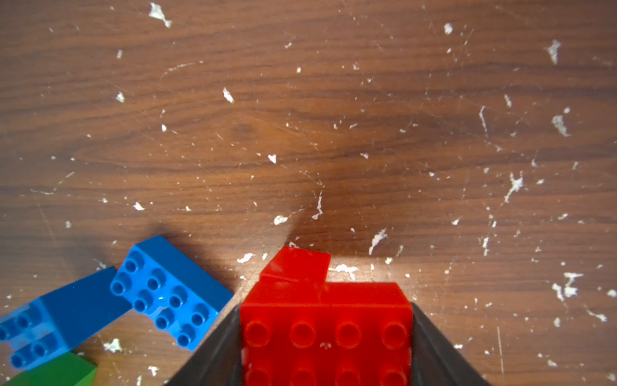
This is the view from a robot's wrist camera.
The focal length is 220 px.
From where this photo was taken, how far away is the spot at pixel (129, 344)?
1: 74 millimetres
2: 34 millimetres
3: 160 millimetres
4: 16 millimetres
3: 160 millimetres

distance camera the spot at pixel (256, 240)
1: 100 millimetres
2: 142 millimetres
2: 142 millimetres

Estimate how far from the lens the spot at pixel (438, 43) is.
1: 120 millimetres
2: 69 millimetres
1: 120 millimetres

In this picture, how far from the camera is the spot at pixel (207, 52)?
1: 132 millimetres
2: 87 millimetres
1: 132 millimetres

